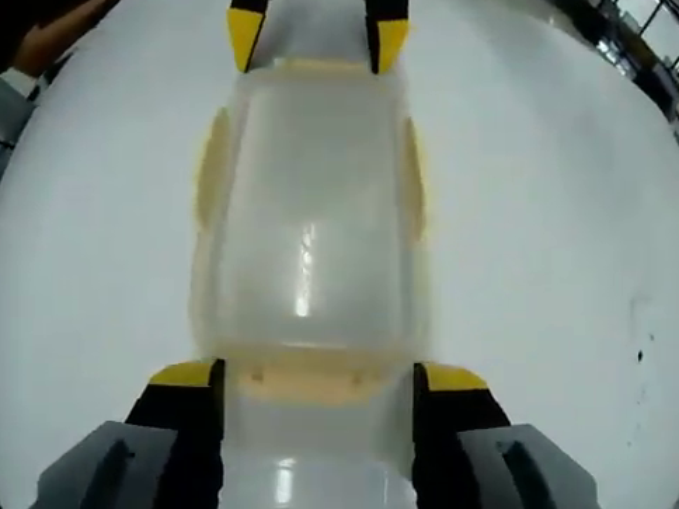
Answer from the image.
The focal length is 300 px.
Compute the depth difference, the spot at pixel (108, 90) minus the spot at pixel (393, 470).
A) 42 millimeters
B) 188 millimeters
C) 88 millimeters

A)

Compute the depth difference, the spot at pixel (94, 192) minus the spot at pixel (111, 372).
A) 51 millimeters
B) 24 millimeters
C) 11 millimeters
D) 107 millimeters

B)

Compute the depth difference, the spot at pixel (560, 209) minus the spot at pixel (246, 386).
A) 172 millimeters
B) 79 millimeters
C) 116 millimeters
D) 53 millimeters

D)

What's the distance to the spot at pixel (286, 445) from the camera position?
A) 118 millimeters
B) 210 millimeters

A)

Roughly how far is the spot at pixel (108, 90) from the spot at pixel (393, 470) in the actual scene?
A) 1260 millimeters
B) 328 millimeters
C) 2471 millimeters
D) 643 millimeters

B)

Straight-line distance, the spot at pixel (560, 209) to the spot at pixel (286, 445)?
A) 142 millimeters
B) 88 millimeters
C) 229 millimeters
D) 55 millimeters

C)

